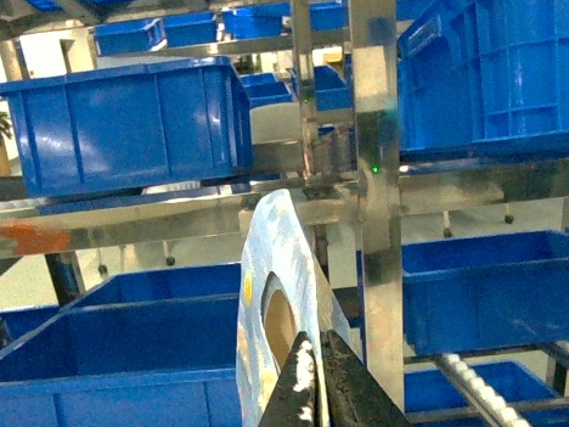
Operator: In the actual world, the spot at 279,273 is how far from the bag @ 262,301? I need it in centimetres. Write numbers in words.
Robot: Two centimetres
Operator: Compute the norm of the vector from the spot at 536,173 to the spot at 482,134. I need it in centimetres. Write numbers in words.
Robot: Six centimetres
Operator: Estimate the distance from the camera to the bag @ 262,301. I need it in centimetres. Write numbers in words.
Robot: Fifteen centimetres
